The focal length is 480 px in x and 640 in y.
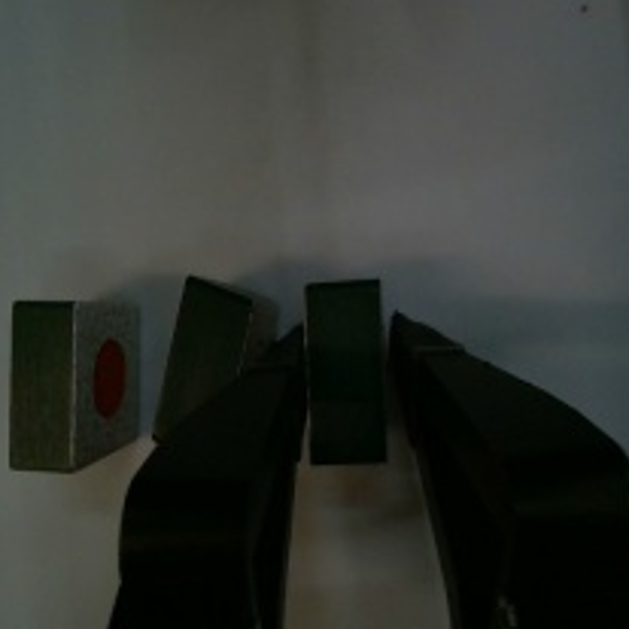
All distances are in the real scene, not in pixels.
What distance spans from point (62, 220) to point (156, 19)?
6.6cm

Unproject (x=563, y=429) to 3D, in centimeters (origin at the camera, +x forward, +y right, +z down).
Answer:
(7.9, 4.2, 1.5)

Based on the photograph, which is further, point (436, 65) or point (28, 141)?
point (28, 141)

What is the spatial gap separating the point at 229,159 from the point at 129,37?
0.174 feet

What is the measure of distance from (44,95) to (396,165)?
13.4cm

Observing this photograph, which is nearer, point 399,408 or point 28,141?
point 399,408

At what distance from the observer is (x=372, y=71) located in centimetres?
16.2

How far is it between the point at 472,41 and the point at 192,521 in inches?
5.70

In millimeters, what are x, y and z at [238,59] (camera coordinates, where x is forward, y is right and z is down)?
(169, -27, -69)

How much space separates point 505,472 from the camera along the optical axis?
0.240 feet

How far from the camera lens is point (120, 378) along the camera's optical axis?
16.1 centimetres

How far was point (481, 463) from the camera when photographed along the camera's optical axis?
0.082 metres

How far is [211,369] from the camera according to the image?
136 mm

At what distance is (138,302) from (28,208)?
52 mm

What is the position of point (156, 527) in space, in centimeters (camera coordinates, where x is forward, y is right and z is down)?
(7.2, -2.3, 2.4)

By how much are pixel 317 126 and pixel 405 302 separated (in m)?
0.055

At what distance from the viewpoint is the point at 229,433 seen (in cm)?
8.7

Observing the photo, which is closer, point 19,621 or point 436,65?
point 436,65

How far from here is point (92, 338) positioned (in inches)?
5.77

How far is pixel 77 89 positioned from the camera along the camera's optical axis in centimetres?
17.8

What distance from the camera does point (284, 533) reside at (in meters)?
0.110
